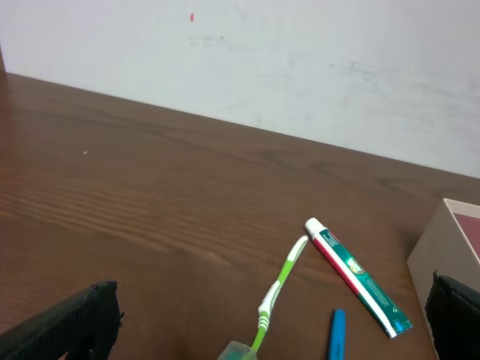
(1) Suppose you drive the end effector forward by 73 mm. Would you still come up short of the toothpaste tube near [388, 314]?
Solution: Yes.
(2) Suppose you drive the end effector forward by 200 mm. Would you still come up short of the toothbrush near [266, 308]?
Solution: No.
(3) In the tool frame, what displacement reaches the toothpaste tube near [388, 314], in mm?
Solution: right by 110, down by 166 and forward by 140
